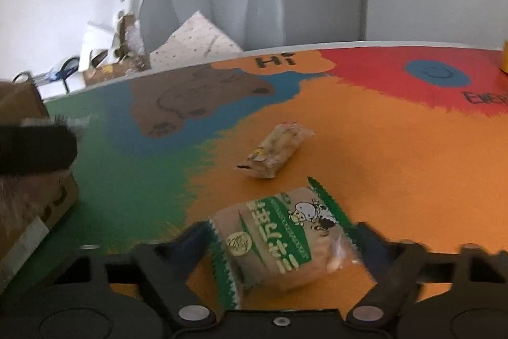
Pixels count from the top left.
### Give the pixel coordinates of the green-and-white bread packet.
(285, 236)

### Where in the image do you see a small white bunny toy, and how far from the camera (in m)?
I can't find the small white bunny toy in this picture.

